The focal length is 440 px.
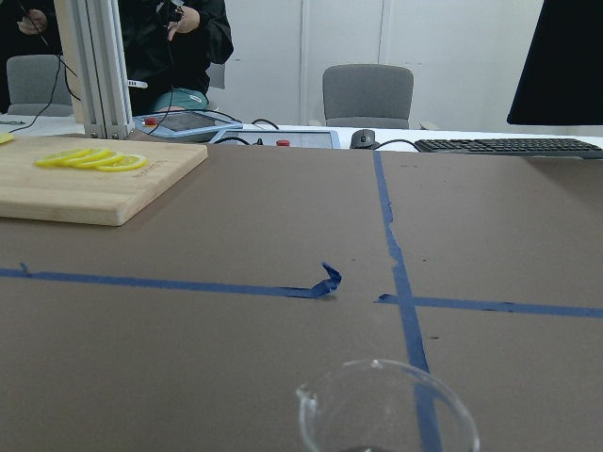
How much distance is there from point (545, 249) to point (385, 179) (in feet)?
0.674

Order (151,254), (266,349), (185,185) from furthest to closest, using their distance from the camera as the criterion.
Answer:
(185,185), (151,254), (266,349)

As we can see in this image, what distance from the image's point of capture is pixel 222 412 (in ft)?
0.661

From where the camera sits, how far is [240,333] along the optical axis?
254 millimetres

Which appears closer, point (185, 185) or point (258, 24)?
point (185, 185)

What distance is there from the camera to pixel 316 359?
0.775ft

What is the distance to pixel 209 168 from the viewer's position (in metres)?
0.554

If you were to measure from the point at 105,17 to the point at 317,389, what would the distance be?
1.912 feet

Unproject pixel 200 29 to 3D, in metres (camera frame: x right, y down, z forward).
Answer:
(-0.369, -0.702, 1.568)

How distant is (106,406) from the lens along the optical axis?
0.667 ft

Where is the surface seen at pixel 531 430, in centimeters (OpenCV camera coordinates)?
(10.4, 9.3, 19.6)

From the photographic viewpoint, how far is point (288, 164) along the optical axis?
575mm

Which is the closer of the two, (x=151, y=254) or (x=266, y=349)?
(x=266, y=349)

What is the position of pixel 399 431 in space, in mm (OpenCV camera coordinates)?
(43, 93, 194)

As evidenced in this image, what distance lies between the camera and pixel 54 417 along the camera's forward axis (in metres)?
0.196

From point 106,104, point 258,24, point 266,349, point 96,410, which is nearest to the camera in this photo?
point 96,410

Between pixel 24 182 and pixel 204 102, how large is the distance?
3.990 feet

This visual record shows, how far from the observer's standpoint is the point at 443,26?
231.0cm

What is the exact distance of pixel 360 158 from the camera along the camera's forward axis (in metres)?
0.606

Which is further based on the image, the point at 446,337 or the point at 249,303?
the point at 249,303

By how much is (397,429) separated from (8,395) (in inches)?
7.22

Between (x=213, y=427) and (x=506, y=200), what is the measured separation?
396mm

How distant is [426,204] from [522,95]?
34.2cm
